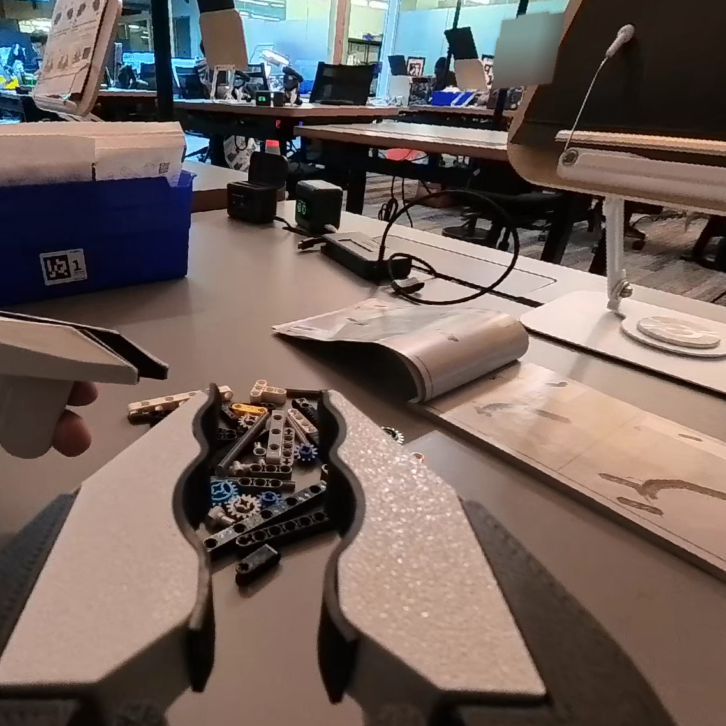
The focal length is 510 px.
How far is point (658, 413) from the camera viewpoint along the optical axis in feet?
1.306

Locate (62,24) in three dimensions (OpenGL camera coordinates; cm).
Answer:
(-70.4, 75.9, -119.9)

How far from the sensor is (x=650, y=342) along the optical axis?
500 millimetres

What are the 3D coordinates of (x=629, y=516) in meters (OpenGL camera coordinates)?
(0.131, -0.083, -0.282)

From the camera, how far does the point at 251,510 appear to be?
240 millimetres

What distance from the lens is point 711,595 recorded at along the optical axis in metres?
0.246

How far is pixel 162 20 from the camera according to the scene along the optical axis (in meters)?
1.510

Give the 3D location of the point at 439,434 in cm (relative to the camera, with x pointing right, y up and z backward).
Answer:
(4.4, -5.0, -33.7)

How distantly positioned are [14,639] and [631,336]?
0.534 metres

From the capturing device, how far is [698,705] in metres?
0.195

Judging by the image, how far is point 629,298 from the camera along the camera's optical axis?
2.082 ft

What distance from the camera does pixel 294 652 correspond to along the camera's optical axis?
0.597 feet

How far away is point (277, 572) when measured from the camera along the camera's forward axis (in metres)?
0.215
